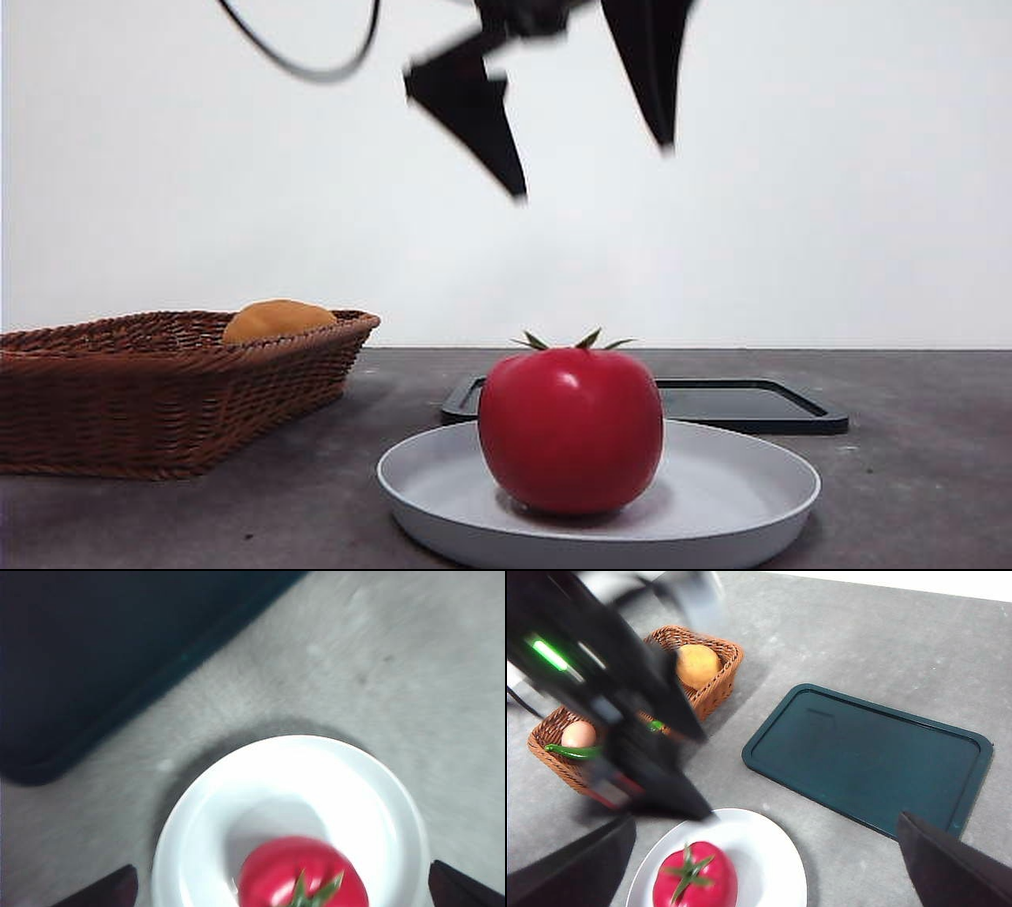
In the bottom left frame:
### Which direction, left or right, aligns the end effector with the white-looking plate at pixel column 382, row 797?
right

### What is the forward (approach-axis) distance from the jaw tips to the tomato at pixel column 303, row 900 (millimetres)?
about 80 millimetres

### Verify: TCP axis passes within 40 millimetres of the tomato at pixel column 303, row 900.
no

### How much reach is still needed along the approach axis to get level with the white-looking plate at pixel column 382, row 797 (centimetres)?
about 15.3 centimetres

